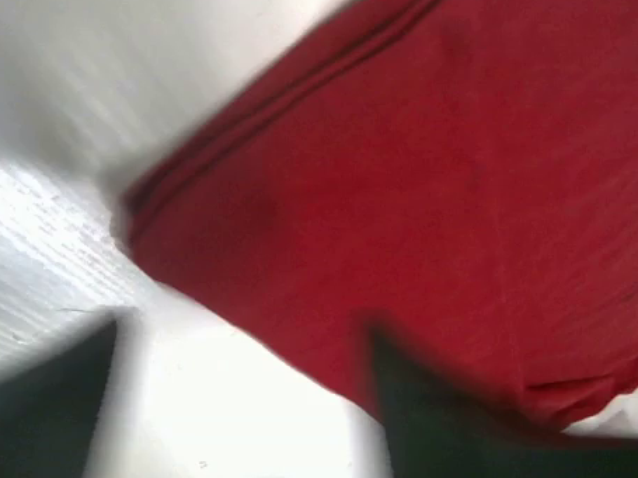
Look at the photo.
<question>Relative to the gripper, how far over to the left or right is the red cloth located at (473, 164) (mm)?</question>
<answer>93 right</answer>
<question>Along the tool's pointing axis, how far past the tip is the red cloth located at (473, 164) (mm)? Leave out the unit.</question>
<answer>93</answer>
